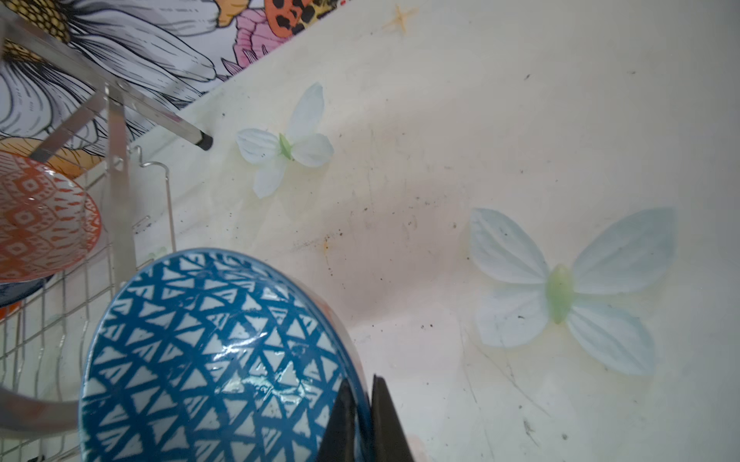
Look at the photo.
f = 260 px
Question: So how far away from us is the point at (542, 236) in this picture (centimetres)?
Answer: 16.1 cm

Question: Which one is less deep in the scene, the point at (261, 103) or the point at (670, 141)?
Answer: the point at (670, 141)

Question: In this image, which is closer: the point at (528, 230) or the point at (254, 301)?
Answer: the point at (254, 301)

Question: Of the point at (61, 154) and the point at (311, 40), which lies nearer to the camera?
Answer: the point at (311, 40)

